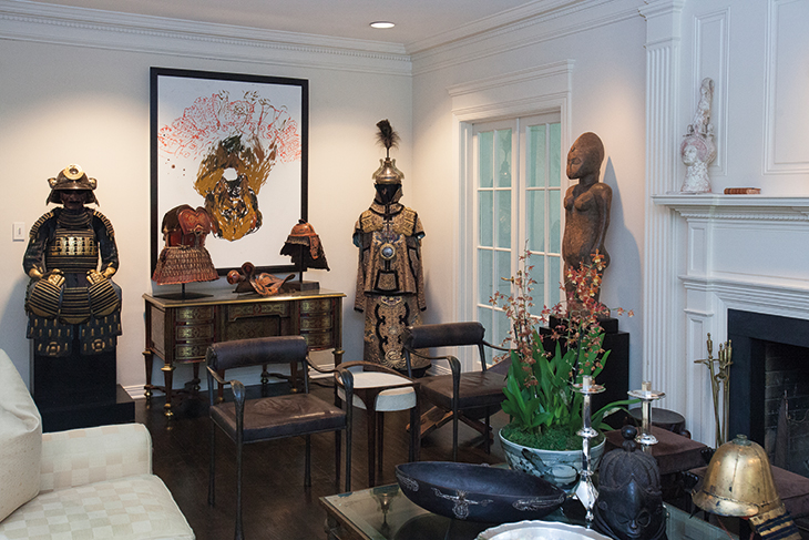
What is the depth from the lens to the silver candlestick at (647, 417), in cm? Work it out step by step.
Opposite edges: (643, 381), (654, 444)
Actual size parallel to the image plane ≈ 18.5 cm
Apparent size = √((654 − 643)² + (444 − 381)²) = 64 px
Focal length ≈ 750 px
Depth = focal length × actual size / apparent size = 750 × 18.5 / 64 = 216.8 cm
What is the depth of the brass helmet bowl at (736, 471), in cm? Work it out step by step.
Opposite edges: (692, 498), (780, 498)
Actual size parallel to the image plane ≈ 21.9 cm
Apparent size = 780 − 692 = 88 px
Depth = focal length × actual size / apparent size = 750 × 21.9 / 88 = 186.6 cm
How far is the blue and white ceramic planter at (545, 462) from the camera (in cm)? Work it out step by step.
Opposite edges: (499, 439), (605, 445)
Actual size parallel to the image plane ≈ 34.3 cm
Apparent size = √((605 − 499)² + (445 − 439)²) = 106 px
Depth = focal length × actual size / apparent size = 750 × 34.3 / 106 = 242.7 cm
